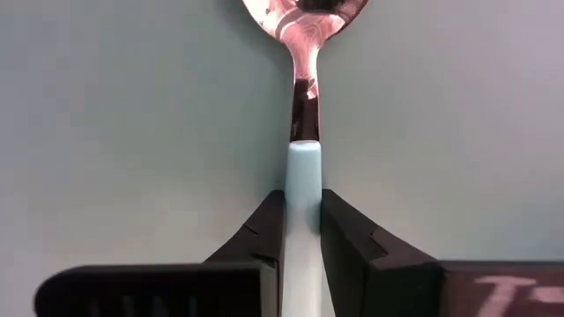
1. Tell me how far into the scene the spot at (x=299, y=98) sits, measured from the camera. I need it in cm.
8.7 cm.
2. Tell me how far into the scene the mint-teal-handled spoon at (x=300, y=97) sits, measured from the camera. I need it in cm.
8.7 cm.
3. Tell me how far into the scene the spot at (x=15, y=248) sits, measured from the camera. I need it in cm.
10.3 cm.
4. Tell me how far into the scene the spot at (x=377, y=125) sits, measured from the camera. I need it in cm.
9.7 cm.
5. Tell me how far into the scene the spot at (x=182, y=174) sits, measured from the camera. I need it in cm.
9.8 cm.
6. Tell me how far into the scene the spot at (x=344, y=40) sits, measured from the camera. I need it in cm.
8.5 cm.
